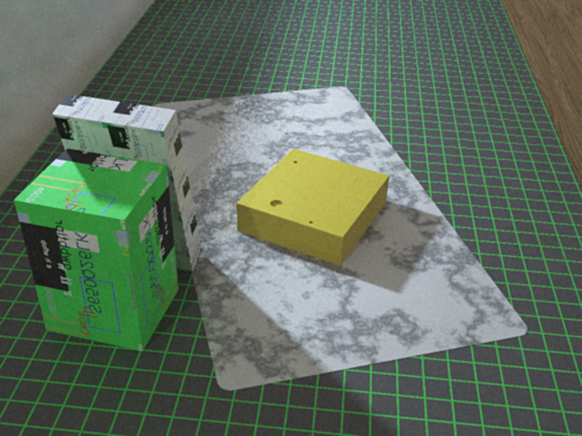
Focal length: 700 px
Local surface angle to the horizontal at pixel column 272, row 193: 0°
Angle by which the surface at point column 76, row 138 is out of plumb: 12°
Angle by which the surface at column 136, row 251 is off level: 90°
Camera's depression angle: 36°
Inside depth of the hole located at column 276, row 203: 0.004 m
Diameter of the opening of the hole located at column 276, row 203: 0.017 m
